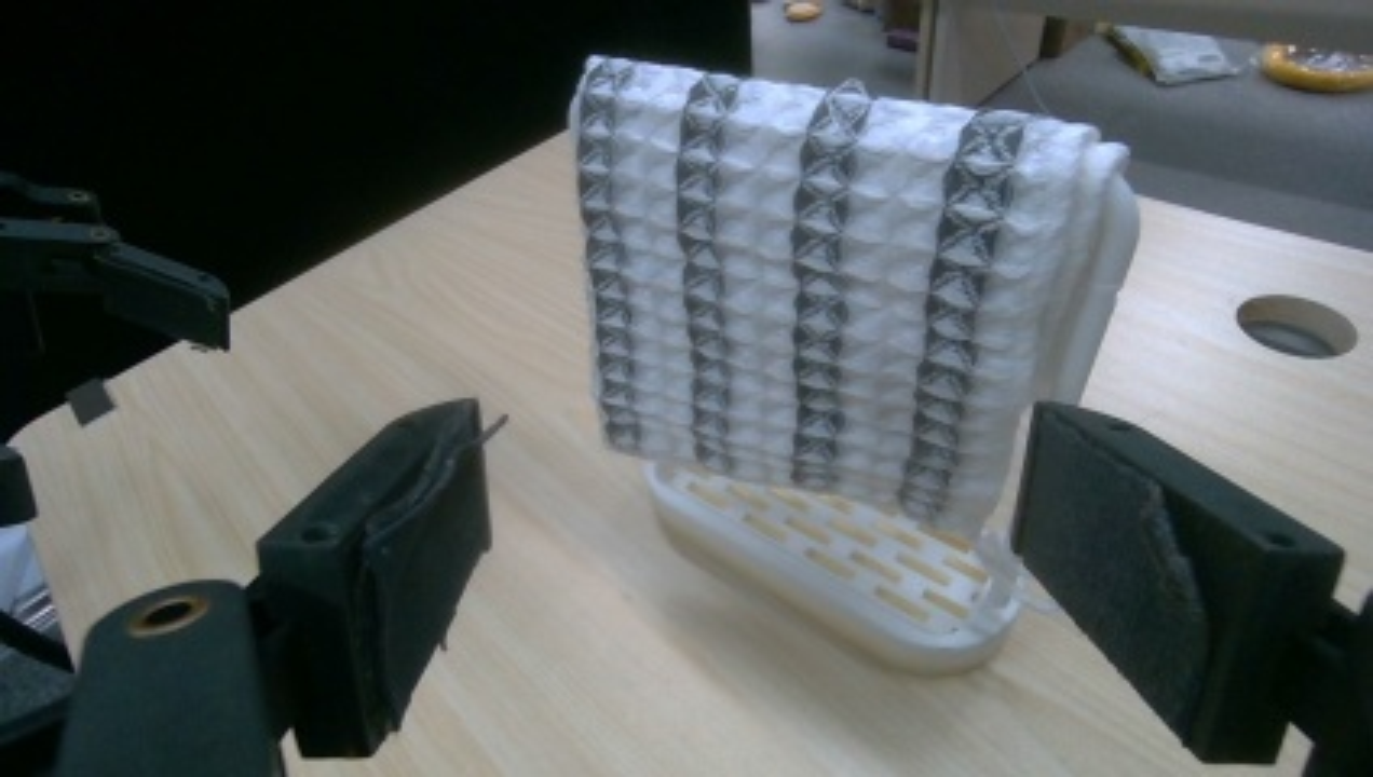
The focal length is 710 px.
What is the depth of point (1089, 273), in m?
0.15
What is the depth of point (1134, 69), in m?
1.87
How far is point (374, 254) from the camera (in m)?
0.53
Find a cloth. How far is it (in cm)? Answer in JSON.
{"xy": [840, 237], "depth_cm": 17.1}
